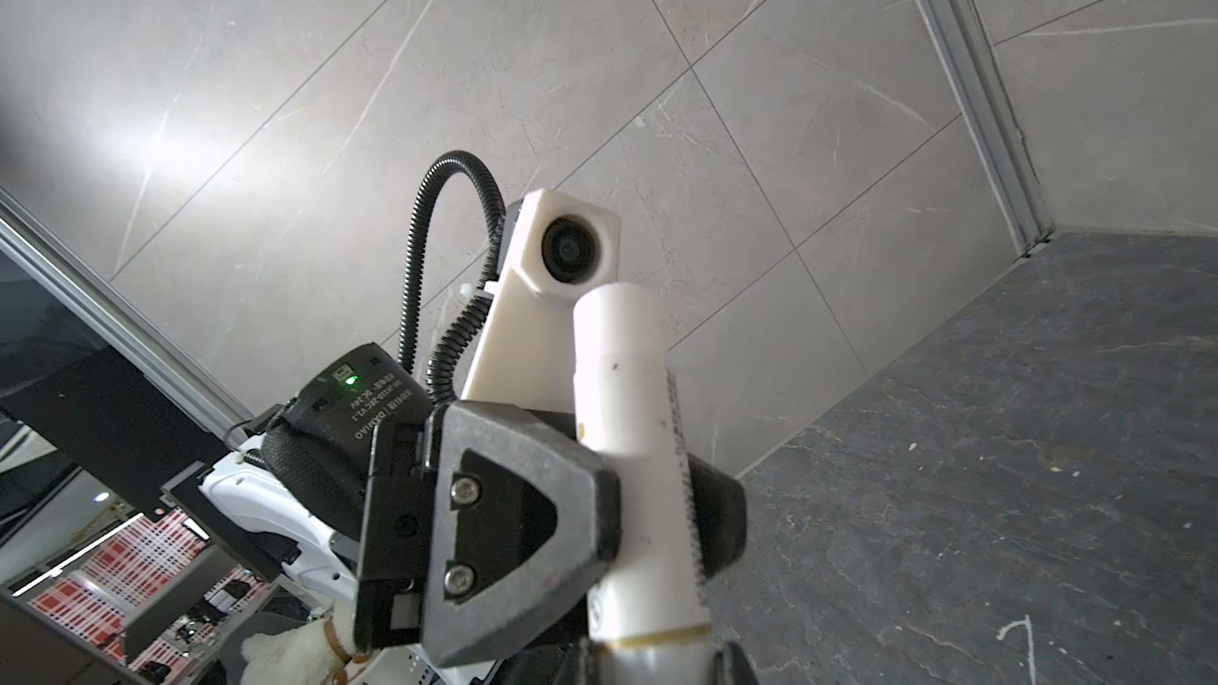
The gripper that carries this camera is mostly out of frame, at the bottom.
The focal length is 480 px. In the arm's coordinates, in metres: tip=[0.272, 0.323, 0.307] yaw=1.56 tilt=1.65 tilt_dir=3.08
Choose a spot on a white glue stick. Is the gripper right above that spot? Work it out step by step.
White glue stick: pixel (635, 434)
Where the gripper would land: (655, 664)
Offset right in the picture: about 0.017 m, after correcting for the viewing angle (in raw pixels, the point is left of the landing spot)
Offset up in the picture: about 0.022 m
Picture right, in the arm's axes = (cos(yaw), sin(yaw)) = (cos(1.56), sin(1.56)) = (0.011, 1.000)
Picture up, in the arm's axes = (-sin(yaw), cos(yaw)) = (-1.000, 0.011)
Move = offset right * picture right + offset up * picture up = 0.017 * (0.011, 1.000) + 0.022 * (-1.000, 0.011) = (-0.022, 0.017) m
Target = tip + move = (0.272, 0.323) + (-0.022, 0.017) = (0.250, 0.340) m
Length of the move = sqrt((-0.022)^2 + 0.017^2) = 0.028 m
Lined up (within 0.02 m)? 0.028 >= 0.02, so no
